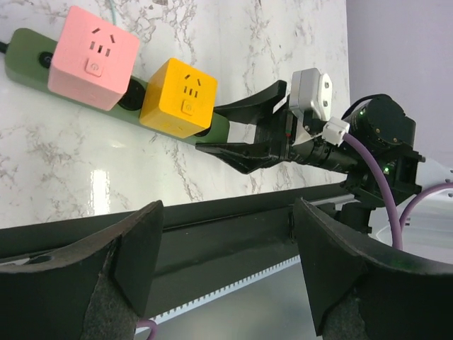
| left or right from the gripper to the green power strip at column 25, row 58 | left |
| forward reach from fingertips to the green power strip at column 25, row 58 (mm) | 171 |
| jaw tip to the yellow cube plug at column 180, row 97 distance (mm) | 166 |
